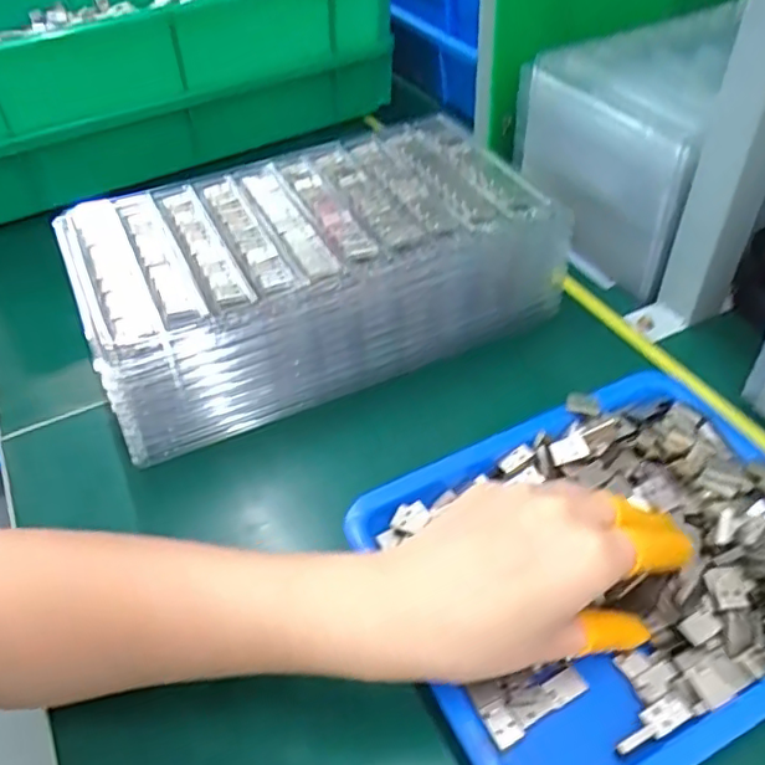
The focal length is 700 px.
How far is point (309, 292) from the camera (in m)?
0.435
